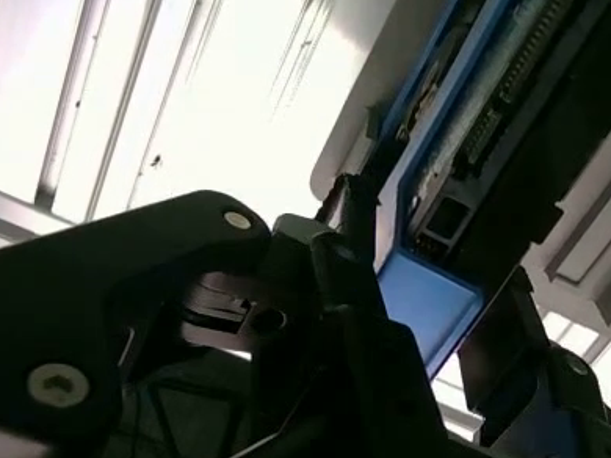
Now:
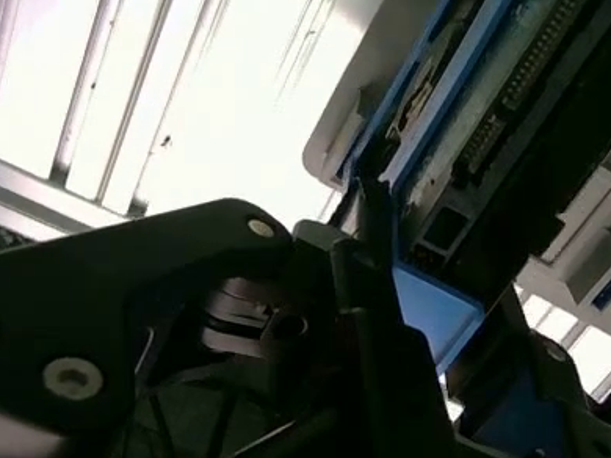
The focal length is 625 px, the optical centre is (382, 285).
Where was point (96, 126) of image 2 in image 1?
[83, 147]
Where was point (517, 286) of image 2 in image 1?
[537, 302]
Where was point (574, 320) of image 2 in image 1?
[596, 335]
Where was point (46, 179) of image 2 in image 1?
[31, 203]
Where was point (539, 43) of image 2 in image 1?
moved
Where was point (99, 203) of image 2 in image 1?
hidden
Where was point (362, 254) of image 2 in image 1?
moved
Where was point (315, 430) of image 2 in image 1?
on the gripper
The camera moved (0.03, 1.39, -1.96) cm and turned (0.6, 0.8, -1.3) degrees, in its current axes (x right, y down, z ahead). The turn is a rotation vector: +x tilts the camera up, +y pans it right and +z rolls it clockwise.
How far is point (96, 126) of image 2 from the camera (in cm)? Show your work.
In image 1: (83, 147)
Lens distortion: small
With the camera's turn undone = (83, 147) rotated by (-0.6, -0.8, 1.3) degrees = (76, 146)
Disparity in x = 76 - 96 = -20 px
Pixels from centre = 76 - 382 = -306 px
Depth = (focal length * move right - pixels from centre * move ahead) / disparity = (625 * 0.03 - (-306) * (-1.96)) / (-20) = (18.75 - 599.76) / (-20) = -581.01 / (-20) = 29.1 cm
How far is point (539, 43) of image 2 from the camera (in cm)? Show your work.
In image 1: it moved, so can't triangulate
Estimated depth: about 10.4 cm
